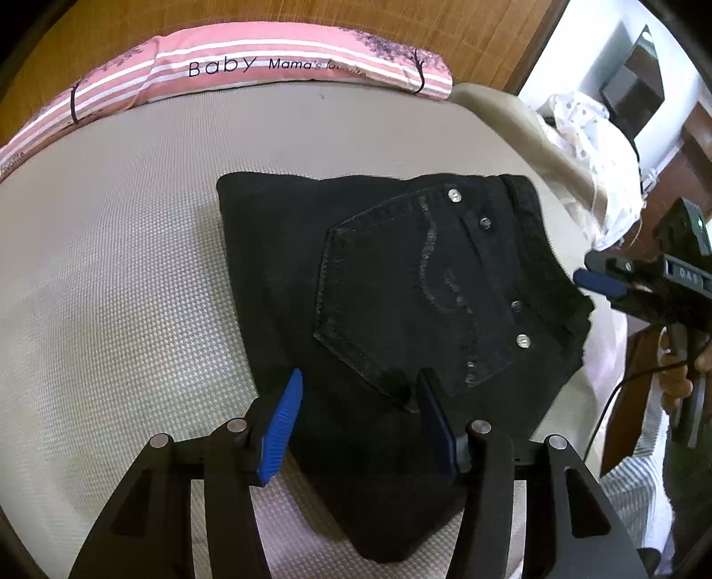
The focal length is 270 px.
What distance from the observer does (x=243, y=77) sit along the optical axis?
10.50 inches

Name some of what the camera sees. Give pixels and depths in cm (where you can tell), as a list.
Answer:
- pink striped pillow [267, 71]: 27.7 cm
- beige mattress [111, 290]

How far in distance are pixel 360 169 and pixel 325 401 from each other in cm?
22.2

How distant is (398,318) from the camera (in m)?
0.143

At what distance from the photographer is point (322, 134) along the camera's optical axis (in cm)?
26.9

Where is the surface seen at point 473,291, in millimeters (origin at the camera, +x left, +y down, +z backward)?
(-74, -5, -164)

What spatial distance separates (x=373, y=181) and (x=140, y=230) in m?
0.181

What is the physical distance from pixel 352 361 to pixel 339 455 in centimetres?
4.6

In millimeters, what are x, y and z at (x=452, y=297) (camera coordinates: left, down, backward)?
(-58, -1, -160)

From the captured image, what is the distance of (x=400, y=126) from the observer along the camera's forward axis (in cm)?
33.0

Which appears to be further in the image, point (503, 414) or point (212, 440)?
point (503, 414)

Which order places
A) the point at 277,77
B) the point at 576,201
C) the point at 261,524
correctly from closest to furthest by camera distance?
the point at 261,524 < the point at 277,77 < the point at 576,201

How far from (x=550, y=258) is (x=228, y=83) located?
17.55 inches

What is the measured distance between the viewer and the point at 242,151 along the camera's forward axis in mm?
224

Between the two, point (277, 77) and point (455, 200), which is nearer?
point (455, 200)

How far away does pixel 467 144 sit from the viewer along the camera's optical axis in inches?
14.72

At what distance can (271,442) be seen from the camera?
71 mm

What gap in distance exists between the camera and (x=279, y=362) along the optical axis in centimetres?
12.8
